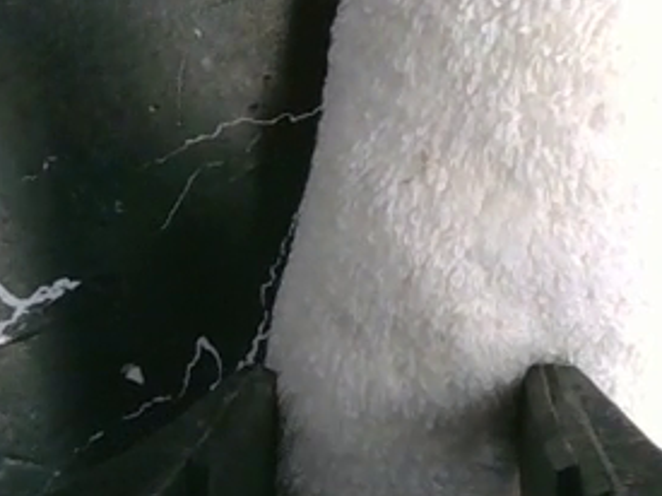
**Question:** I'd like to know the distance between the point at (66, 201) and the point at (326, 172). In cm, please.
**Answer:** ~4.2 cm

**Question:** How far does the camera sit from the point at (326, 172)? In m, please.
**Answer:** Around 0.148 m.

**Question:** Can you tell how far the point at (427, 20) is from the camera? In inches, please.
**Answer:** Roughly 5.5 in.

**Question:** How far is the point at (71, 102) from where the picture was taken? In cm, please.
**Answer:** Maybe 16.1 cm.

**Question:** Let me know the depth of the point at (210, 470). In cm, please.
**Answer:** Depth: 10.7 cm.

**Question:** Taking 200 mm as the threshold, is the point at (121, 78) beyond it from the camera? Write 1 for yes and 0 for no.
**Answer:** 0

